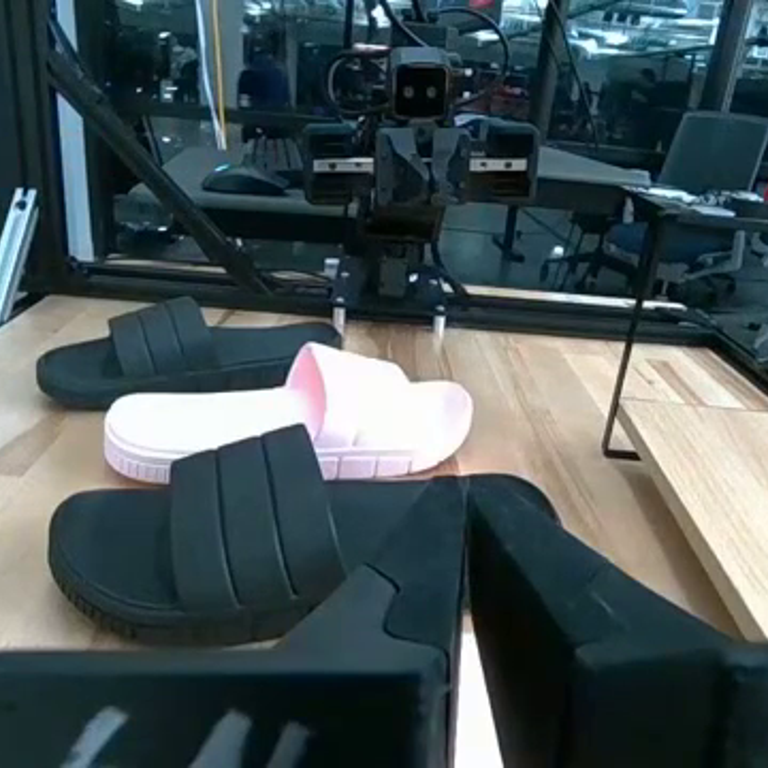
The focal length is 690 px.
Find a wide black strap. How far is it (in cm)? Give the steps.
Pixel: (163, 338)
Edge pixels: (118, 356), (208, 329)
Apparent size = sqrt((208 - 118)^2 + (356 - 329)^2) = 94 px
True size ≈ 6.8 cm
Depth = focal length * true size / apparent size = 690 * 6.8 / 94 = 49.9 cm
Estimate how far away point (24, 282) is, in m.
0.714
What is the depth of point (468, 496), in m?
0.097
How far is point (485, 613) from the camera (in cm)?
8.8
